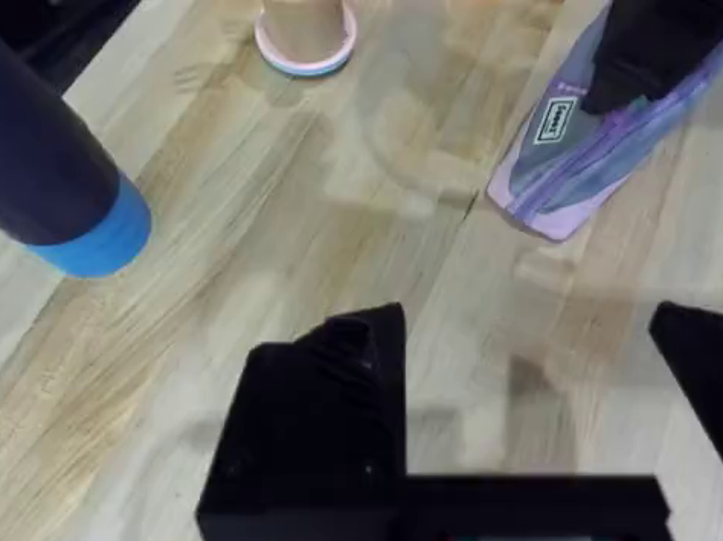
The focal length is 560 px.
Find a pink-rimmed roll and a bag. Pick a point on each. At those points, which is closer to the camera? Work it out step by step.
Pink-rimmed roll: at (305, 35), depth ≈ 40.8 cm
Bag: at (601, 136), depth ≈ 34.0 cm
Depths: 34.0 < 40.8
Closer: bag
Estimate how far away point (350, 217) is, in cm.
40.7
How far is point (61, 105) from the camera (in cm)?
30.1
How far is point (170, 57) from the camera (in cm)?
44.1
